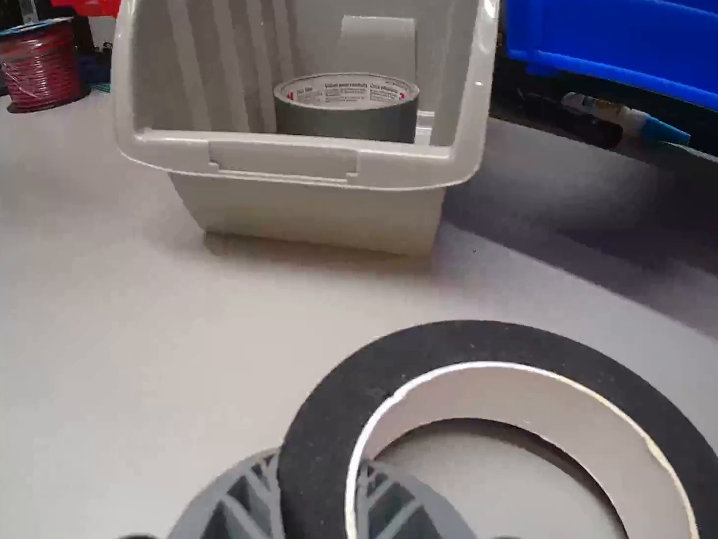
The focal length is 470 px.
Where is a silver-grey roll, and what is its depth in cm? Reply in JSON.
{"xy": [342, 109], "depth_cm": 25.1}
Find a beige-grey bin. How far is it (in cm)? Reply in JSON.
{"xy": [291, 164], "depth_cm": 18.4}
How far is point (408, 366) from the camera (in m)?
0.12
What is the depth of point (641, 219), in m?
0.26
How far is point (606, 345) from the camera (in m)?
0.18
